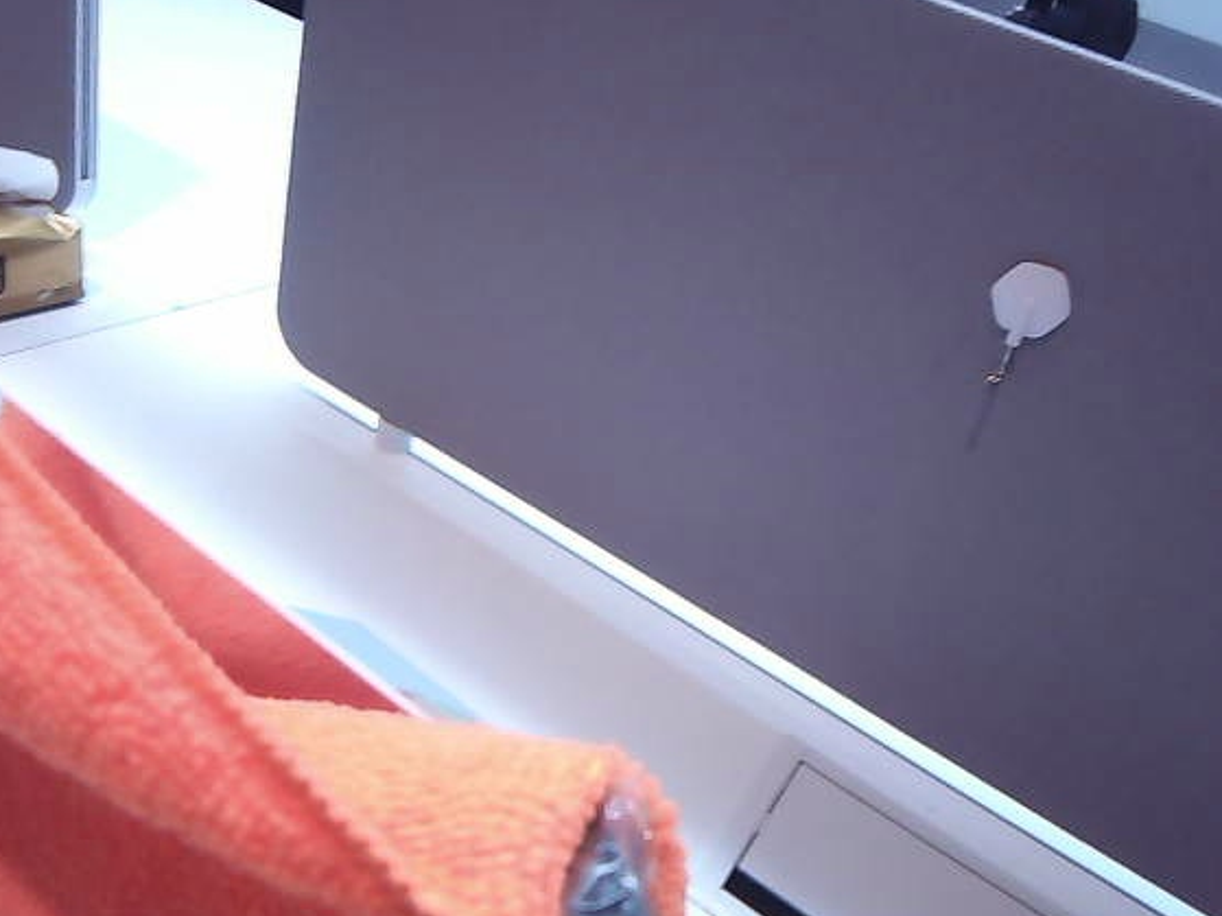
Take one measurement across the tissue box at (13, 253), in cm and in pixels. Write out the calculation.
Actual size ≈ 6.7 cm
Edges: (11, 206), (17, 313)
Size in the image = sqrt((17 - 11)^2 + (313 - 206)^2) = 107 px
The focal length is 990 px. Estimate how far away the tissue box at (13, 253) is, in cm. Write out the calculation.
Distance from the camera = focal length * actual size / size in the image = 990 * 6.7 / 107 = 62.0 cm
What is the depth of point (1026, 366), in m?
0.419
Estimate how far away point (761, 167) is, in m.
0.446
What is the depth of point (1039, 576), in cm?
44.5
